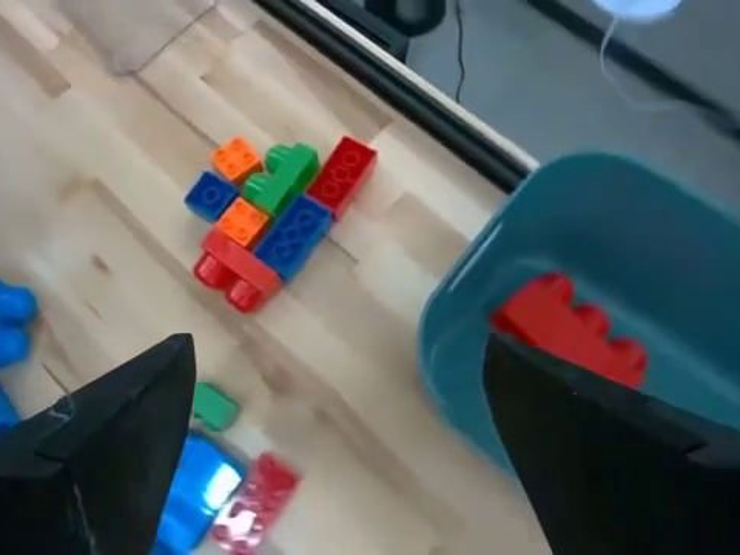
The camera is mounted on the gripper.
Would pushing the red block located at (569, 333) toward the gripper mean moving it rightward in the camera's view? no
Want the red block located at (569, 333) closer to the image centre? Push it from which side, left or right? right
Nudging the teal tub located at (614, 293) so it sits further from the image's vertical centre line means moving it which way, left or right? right
